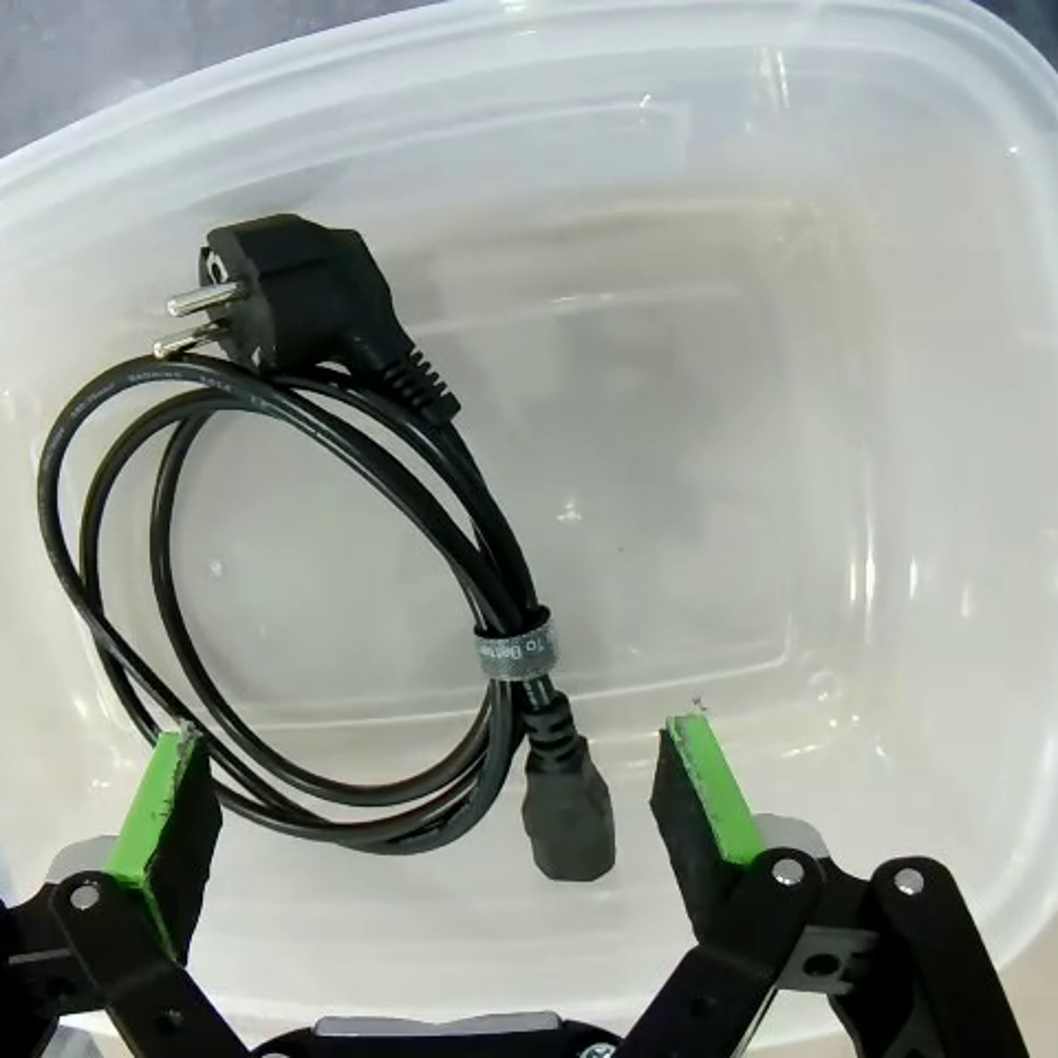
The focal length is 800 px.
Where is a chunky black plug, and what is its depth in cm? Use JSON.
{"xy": [314, 307], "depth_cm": 18.1}
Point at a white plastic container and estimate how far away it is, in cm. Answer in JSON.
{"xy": [759, 276], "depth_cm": 20.5}
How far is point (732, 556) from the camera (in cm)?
23.0
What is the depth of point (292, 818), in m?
0.235
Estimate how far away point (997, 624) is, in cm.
15.0
